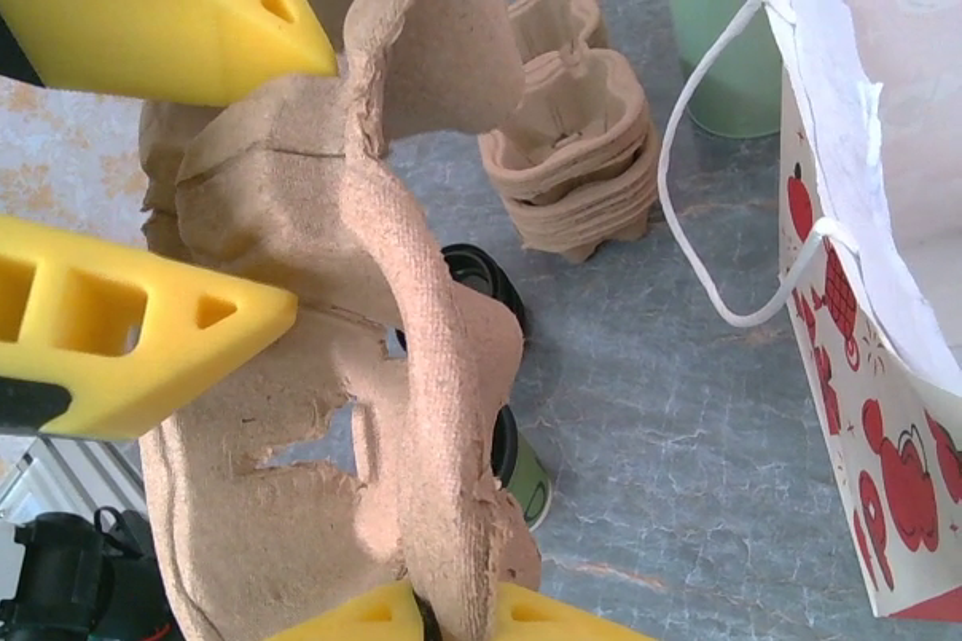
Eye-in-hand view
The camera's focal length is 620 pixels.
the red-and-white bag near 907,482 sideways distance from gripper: 15.9 centimetres to the right
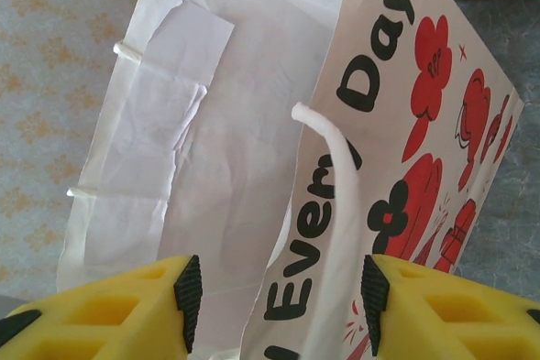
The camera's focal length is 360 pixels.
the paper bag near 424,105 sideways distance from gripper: 5.5 centimetres to the right
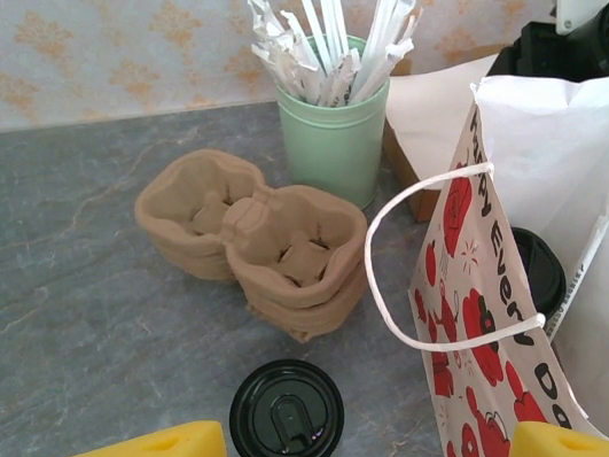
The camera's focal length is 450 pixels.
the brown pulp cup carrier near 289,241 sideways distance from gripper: 7.3 centimetres to the left
